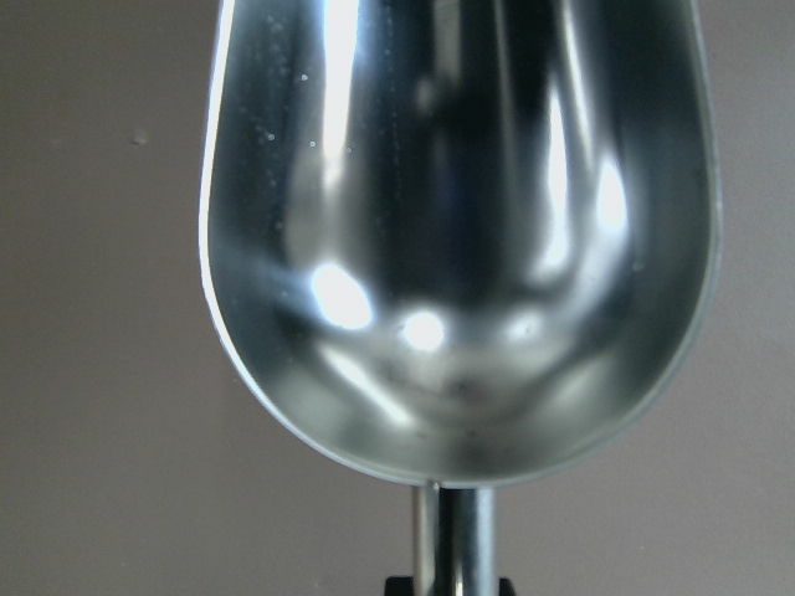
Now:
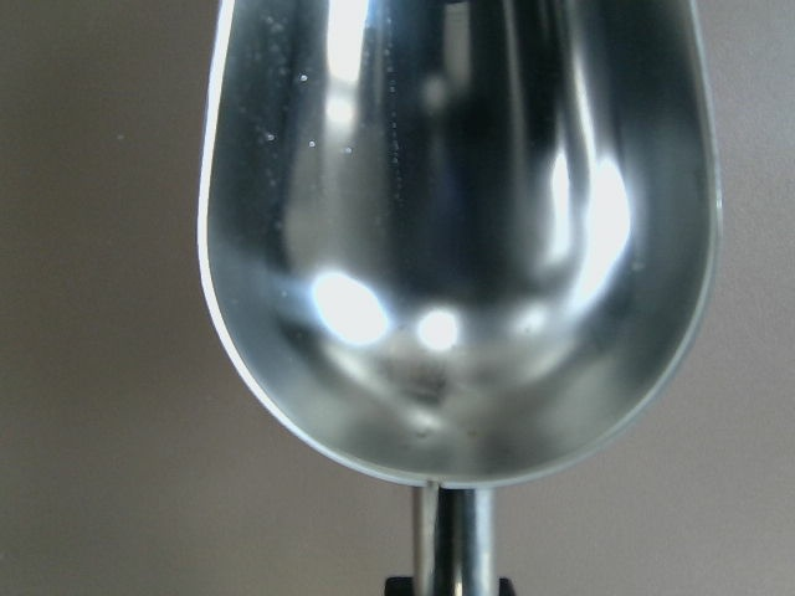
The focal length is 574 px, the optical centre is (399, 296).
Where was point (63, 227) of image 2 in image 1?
hidden
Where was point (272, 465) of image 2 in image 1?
[527, 532]
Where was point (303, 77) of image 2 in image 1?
moved
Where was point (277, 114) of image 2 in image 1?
moved
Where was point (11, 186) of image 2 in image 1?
hidden
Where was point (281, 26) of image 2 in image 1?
moved
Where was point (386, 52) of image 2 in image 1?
moved
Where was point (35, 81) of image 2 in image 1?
hidden
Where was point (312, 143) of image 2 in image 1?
moved
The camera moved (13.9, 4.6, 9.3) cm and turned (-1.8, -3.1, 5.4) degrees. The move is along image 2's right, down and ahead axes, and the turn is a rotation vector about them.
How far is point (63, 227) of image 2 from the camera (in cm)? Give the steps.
Match in image 1: hidden, so can't triangulate
Estimated depth ≈ 18.5 cm
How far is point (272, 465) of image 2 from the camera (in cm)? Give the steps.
Match in image 1: (527, 532)
Lens distortion: small
Corrected for the turn = (527, 532) rotated by (1.8, 3.1, -5.4) degrees = (579, 500)
Parallax in x = 579 - 272 = 307 px
Pixels from centre = 579 - 399 = 180 px
Depth = (focal length · move right - pixels from centre · move ahead) / parallax = (574 · 13.9 - 180 · 9.3) / 307 = (7978.6 - 1674) / 307 = 6304.6 / 307 = 20.5 cm
